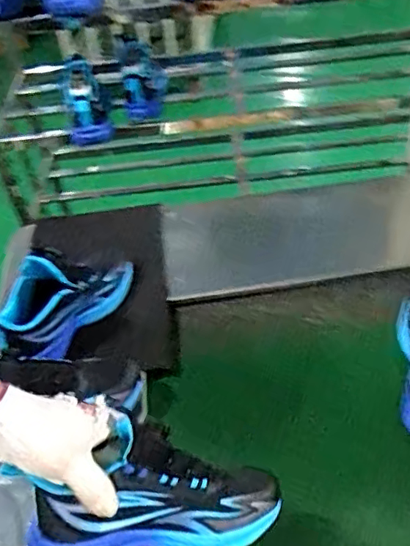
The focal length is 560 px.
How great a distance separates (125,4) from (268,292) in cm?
76.3

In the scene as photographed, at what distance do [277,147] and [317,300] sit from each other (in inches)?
23.76

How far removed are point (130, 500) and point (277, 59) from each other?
1.035 m

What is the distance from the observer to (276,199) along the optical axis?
1111 millimetres

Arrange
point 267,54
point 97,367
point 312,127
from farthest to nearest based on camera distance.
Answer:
point 312,127
point 267,54
point 97,367

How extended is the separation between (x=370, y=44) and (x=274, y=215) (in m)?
0.500

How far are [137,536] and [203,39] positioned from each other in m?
2.527

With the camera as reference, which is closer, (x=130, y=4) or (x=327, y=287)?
(x=327, y=287)

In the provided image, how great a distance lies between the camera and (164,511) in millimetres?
520

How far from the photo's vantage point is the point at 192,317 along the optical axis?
92.6 cm

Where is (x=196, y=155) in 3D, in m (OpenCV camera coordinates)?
(-0.020, -0.298, 1.393)

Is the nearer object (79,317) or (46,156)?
(79,317)

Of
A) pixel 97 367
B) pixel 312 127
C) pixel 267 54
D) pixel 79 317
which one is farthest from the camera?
pixel 312 127

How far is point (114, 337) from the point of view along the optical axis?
0.872m

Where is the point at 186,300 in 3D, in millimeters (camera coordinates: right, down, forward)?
(-30, 45, 912)

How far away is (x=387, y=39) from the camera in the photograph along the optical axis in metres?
1.200

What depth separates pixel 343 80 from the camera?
1.159m

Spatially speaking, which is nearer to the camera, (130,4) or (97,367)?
(97,367)

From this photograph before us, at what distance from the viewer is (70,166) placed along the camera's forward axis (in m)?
1.392

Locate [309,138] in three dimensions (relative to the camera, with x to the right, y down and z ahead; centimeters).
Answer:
(26.3, -33.9, 138.4)

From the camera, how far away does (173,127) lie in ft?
3.601

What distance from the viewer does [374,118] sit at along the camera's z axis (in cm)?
133.8

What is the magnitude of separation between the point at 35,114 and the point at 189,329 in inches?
24.16
